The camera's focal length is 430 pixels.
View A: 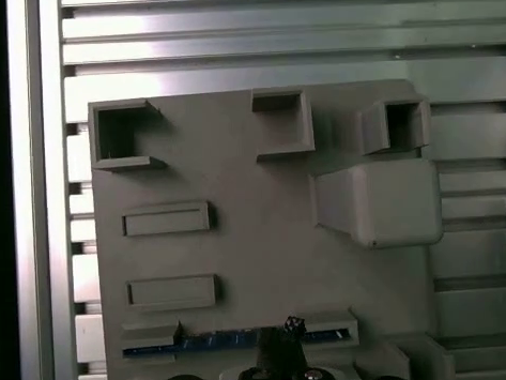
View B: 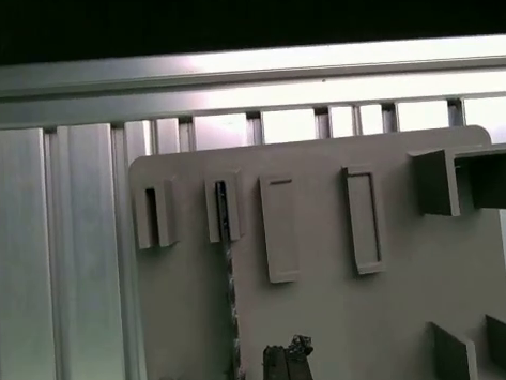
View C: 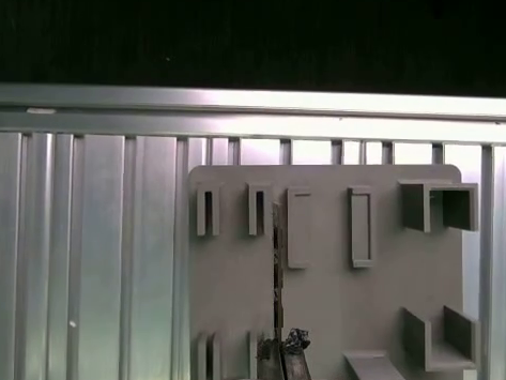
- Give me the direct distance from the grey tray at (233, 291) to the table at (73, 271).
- ~123mm
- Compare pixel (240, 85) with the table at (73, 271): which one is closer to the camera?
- the table at (73, 271)
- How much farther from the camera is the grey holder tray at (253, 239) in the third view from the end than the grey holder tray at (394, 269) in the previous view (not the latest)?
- 36mm
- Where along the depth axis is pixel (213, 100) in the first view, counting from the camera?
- ~276mm
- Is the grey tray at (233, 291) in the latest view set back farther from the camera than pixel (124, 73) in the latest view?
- nope
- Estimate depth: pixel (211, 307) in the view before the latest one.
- ~238mm
